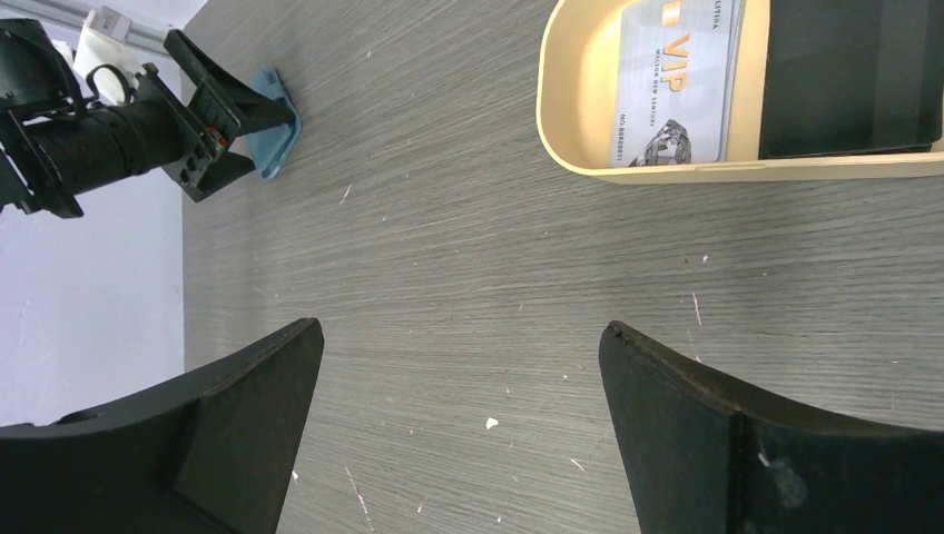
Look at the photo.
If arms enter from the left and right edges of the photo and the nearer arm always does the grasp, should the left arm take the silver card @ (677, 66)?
No.

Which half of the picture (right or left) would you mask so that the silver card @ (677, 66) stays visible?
Left.

